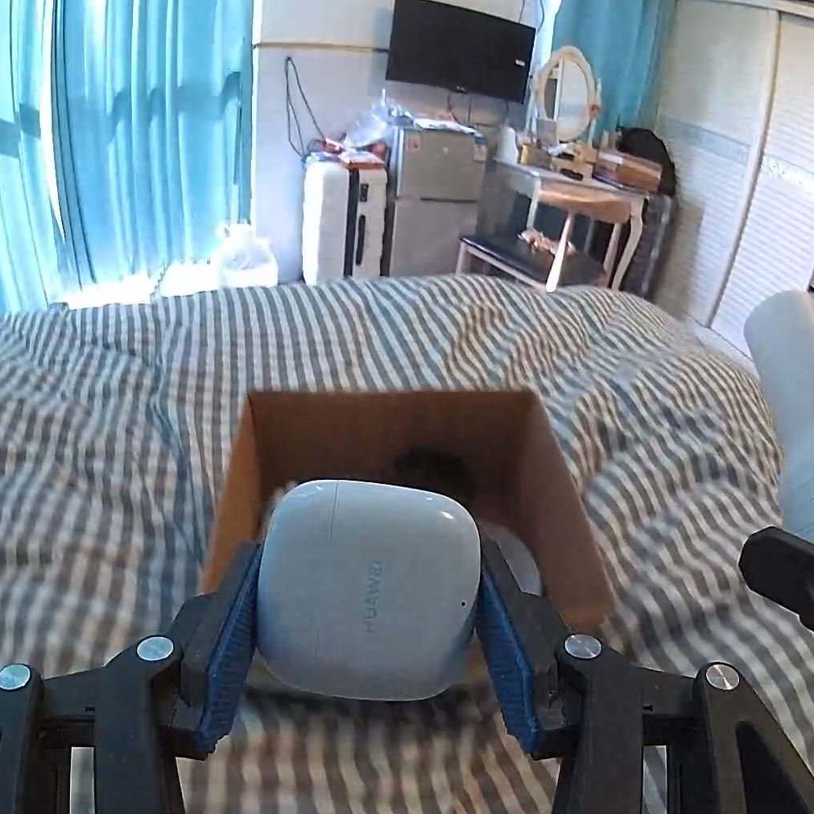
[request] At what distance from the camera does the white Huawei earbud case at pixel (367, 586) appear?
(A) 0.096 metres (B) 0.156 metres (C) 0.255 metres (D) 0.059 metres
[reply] A
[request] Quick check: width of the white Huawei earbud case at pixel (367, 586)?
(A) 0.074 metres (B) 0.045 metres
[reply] B
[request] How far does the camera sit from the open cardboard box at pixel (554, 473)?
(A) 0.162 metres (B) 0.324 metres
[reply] B
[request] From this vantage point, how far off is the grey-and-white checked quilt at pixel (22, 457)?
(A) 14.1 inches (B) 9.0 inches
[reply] A
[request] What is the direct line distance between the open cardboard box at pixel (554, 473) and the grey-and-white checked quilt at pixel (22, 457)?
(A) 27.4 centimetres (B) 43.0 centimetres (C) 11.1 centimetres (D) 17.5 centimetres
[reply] B
